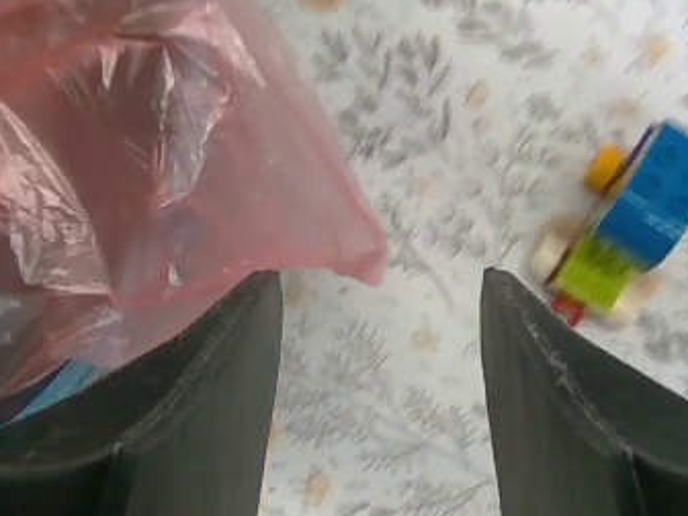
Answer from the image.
<question>Estimate the camera's range to the surface at (x=408, y=486). (Unit: mm)</question>
<answer>~455 millimeters</answer>
<question>Estimate the camera's range to the surface at (x=3, y=451). (Unit: mm)</question>
<answer>~73 millimeters</answer>
<question>Estimate the camera's range to the surface at (x=334, y=406). (Unit: mm)</question>
<answer>~463 millimeters</answer>
<question>Estimate the camera's range to the surface at (x=486, y=512). (Unit: mm)</question>
<answer>~450 millimeters</answer>
<question>Estimate the camera's range to the surface at (x=449, y=62). (Unit: mm)</question>
<answer>~489 millimeters</answer>
<question>Estimate the camera's range to the surface at (x=406, y=412). (Unit: mm)</question>
<answer>~460 millimeters</answer>
